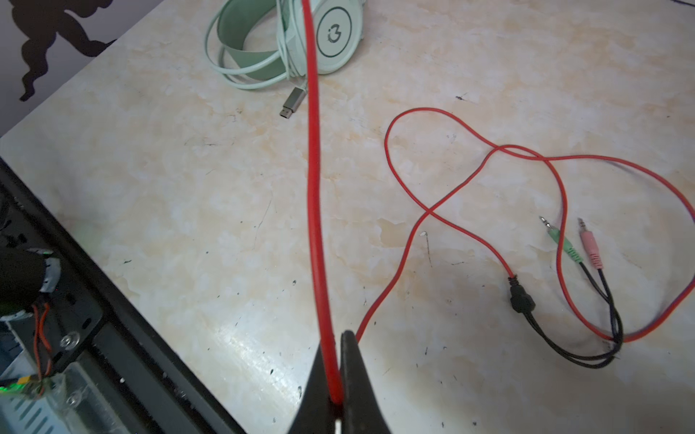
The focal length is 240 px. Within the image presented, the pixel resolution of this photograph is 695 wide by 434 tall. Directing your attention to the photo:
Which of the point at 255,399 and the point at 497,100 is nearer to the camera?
the point at 255,399

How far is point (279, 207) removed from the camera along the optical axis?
0.937 ft

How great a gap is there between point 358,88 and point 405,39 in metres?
0.108

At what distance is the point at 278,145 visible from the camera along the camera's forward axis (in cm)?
31.5

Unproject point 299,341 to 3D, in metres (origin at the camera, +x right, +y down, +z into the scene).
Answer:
(-0.037, 0.124, 0.236)

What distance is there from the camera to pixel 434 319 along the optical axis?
0.232m

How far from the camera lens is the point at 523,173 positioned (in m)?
0.273

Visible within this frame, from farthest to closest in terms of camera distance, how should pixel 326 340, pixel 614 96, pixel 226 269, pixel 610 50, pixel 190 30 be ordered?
pixel 190 30
pixel 610 50
pixel 614 96
pixel 226 269
pixel 326 340

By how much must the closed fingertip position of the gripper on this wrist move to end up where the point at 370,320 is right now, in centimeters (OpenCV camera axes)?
(3.4, 5.5, 14.2)

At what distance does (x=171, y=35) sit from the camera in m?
0.408

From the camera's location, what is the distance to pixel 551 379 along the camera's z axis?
0.209 m

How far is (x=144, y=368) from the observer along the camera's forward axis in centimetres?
23.8

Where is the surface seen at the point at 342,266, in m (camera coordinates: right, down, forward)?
(0.006, 0.060, 0.256)

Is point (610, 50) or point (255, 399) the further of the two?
point (610, 50)

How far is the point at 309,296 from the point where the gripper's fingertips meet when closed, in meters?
0.162

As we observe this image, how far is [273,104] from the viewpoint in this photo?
0.339 metres

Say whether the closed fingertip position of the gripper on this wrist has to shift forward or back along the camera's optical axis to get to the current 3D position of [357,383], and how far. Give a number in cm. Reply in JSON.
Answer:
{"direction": "back", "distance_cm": 2.7}

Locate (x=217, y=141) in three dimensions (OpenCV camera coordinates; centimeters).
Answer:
(-15.9, -8.0, 32.5)

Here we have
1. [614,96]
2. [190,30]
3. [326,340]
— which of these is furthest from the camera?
[190,30]

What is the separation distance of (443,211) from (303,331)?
0.188 meters

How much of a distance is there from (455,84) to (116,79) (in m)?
0.509

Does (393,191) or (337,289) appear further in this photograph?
(393,191)

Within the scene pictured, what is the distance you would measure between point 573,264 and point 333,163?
26.4cm

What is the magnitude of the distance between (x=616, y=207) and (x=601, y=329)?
0.120 metres

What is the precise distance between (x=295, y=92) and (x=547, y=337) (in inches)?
14.67

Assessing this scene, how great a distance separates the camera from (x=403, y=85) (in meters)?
0.330

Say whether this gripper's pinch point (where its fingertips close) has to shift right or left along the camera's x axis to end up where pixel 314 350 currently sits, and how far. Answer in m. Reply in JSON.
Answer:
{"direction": "left", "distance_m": 0.020}
